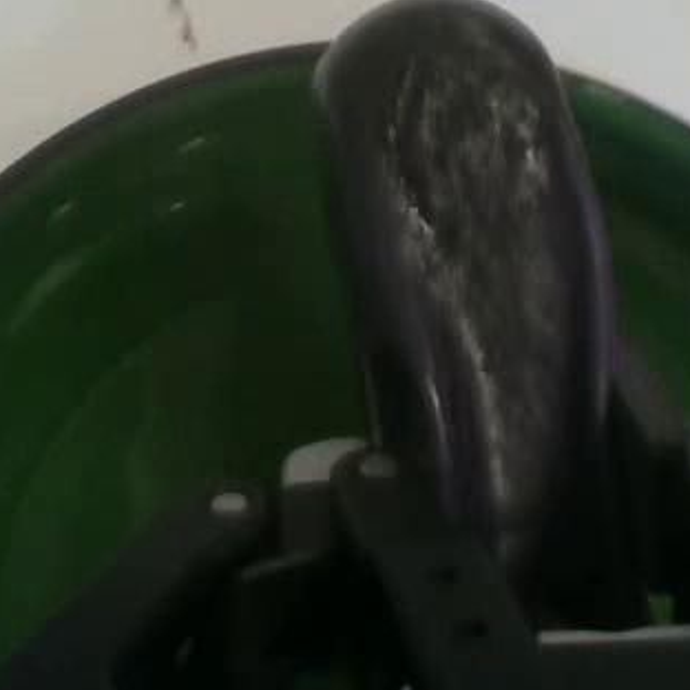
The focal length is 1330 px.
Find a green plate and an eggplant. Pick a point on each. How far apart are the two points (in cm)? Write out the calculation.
Green plate: pixel (58, 394), depth ≈ 27.5 cm
Eggplant: pixel (478, 259), depth ≈ 16.5 cm
Gap in the image plane ≈ 7.6 cm
Depth gap = 27.5 - 16.5 = 11.0 cm
Straight-line distance = √(gap in the image plane² + depth gap²) = √(7.6² + 11.0²) = 13.4 cm
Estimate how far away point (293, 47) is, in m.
0.281
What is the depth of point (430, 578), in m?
0.111
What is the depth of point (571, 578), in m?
0.153
